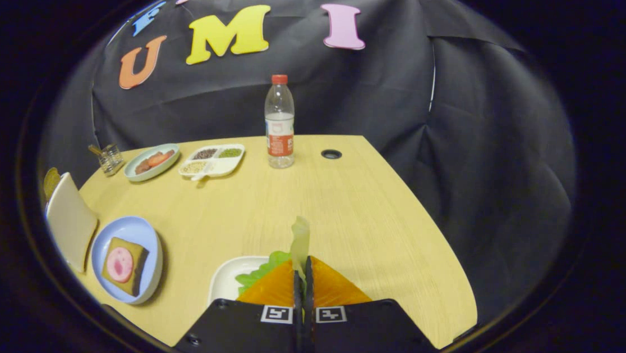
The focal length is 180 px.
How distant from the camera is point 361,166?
0.44 meters

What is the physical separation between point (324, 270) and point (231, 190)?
298mm

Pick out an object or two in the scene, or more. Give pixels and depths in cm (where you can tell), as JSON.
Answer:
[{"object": "desk", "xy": [339, 209], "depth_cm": 31.0}, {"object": "blue plate", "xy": [136, 233]}, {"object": "white tray", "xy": [225, 279], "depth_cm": 17.2}]

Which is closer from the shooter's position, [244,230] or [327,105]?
[244,230]

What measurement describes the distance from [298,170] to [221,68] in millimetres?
581

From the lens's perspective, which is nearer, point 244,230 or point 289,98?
point 244,230

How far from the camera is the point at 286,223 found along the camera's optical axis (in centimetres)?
28.1

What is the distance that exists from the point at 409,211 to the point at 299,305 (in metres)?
0.29

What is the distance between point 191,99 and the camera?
1.814 ft

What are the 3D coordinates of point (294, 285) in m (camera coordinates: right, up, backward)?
(-0.011, -0.078, -0.092)

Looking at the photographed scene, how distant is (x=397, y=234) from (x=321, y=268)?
19.2 centimetres

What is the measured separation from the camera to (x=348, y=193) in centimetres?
34.8

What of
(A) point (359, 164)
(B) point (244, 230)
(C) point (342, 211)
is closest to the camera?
(B) point (244, 230)

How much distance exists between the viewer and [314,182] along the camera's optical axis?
0.38m

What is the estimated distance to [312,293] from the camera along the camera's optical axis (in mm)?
83

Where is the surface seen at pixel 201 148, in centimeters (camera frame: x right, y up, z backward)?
(-35.5, 10.3, -48.8)

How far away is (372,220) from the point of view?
0.938 ft

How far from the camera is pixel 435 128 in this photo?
2.095 feet
